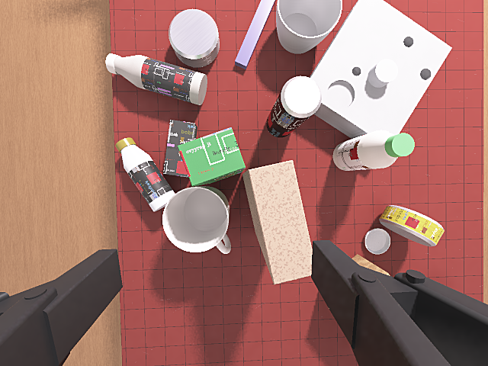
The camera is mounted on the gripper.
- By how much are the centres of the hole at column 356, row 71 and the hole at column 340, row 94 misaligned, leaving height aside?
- ~4.7 cm.
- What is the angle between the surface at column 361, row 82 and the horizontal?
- ~0 deg.
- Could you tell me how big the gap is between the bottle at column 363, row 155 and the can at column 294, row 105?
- ~9.0 cm.
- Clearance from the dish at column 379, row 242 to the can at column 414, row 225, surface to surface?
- ~0.7 cm.
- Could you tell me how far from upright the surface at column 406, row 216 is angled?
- ~38 deg.
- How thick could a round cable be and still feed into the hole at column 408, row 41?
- ~1.8 cm.
